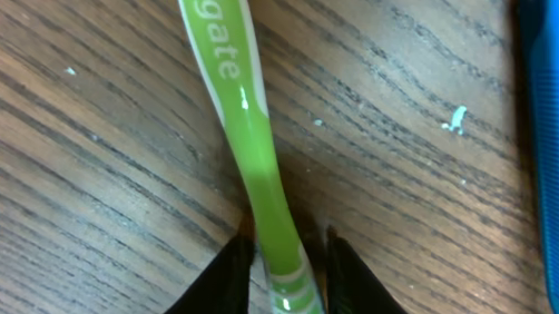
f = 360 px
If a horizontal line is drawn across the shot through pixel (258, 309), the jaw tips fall above it.
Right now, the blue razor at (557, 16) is 8.2 cm from the gripper tips.
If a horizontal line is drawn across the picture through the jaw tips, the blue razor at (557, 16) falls above it.
